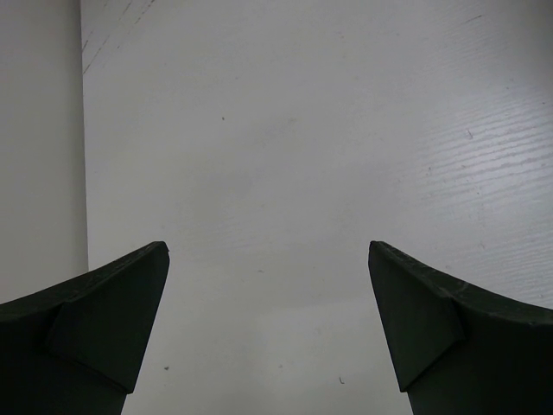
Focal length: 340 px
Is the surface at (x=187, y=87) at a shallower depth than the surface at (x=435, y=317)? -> no
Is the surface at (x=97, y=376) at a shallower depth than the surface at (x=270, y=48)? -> yes
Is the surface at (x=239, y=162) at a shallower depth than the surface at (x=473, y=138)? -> no
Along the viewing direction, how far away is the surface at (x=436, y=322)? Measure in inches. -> about 3.4 inches
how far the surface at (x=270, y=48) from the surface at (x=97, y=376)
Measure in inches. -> about 11.4 inches
